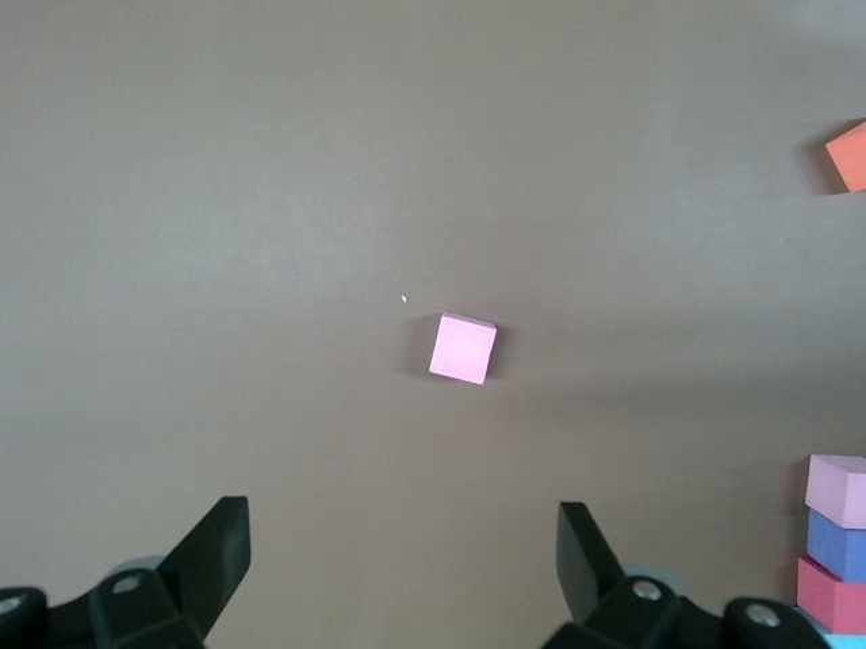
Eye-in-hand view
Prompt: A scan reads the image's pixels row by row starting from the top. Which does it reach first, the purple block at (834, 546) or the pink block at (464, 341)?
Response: the pink block

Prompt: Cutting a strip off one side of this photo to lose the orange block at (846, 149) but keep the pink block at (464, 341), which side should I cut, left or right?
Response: right

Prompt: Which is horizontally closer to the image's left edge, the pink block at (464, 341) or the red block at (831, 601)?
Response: the pink block

